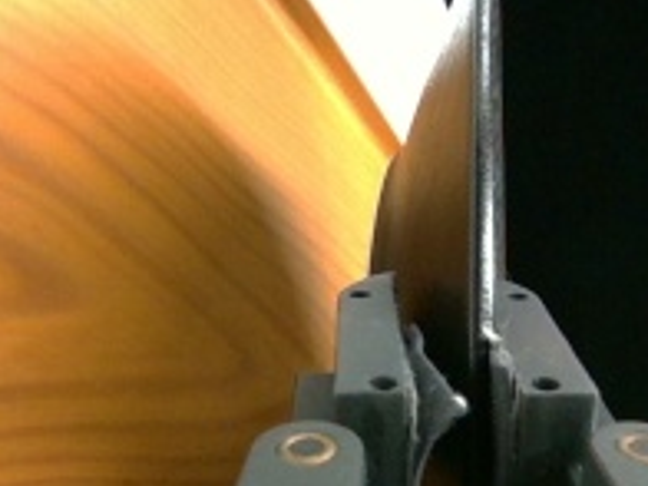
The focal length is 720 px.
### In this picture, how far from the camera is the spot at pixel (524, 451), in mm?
Close to 79 mm.

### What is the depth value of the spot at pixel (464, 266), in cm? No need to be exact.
The depth is 10 cm.

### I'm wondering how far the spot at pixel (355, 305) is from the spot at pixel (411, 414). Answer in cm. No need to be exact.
That's roughly 4 cm.

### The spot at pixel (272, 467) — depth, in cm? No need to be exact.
Around 7 cm.

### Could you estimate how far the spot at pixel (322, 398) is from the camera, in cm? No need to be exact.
Roughly 9 cm.

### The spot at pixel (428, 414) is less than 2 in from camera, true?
No

